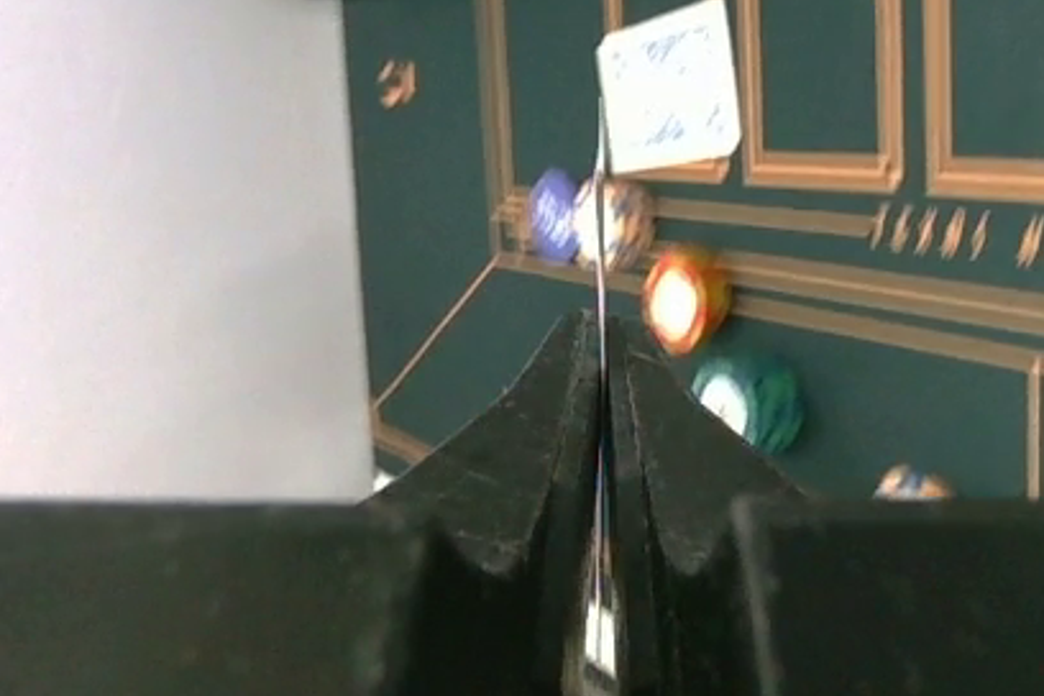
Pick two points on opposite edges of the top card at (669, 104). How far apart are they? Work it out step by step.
Physical size ≈ 6.8 cm
Opposite edges: (657, 19), (678, 166)
Apparent size = √((678 - 657)² + (166 - 19)²) = 148 px
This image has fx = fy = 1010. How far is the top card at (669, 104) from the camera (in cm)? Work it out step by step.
Distance = focal length × physical size / apparent size = 1010 × 6.8 / 148 = 46.4 cm
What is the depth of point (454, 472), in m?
0.086
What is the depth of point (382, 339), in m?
0.754
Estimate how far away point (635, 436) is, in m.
0.096
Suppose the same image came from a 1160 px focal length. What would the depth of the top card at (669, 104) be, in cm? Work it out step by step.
Distance = focal length × physical size / apparent size = 1160 × 6.8 / 148 = 53.3 cm
